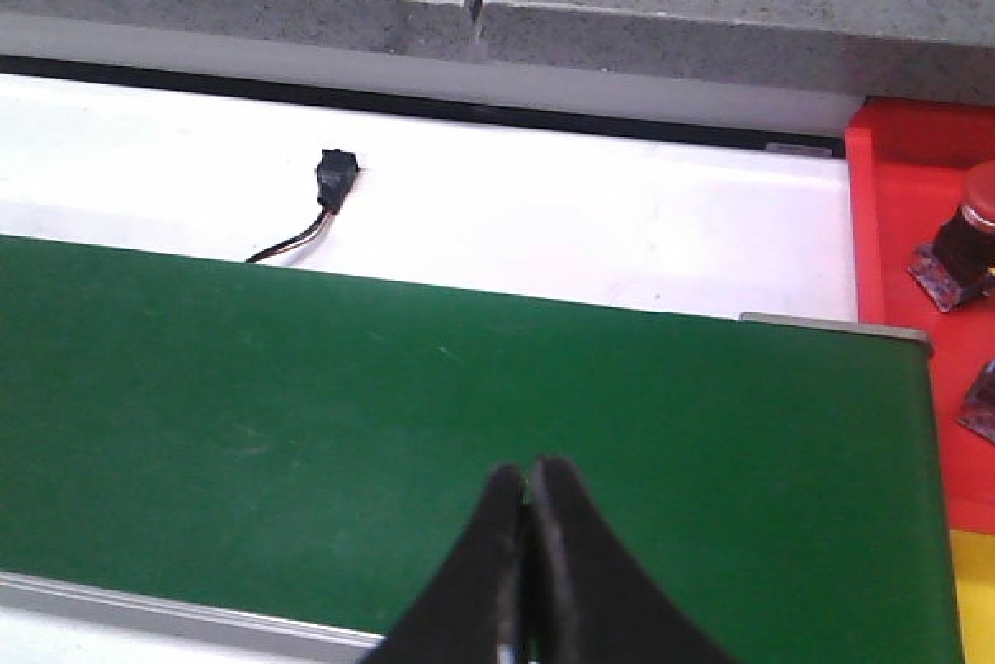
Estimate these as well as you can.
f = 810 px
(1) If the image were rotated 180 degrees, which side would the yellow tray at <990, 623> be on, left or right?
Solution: Left.
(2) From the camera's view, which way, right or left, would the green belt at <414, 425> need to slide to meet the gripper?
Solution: Right.
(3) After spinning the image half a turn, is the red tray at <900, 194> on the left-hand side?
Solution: Yes.
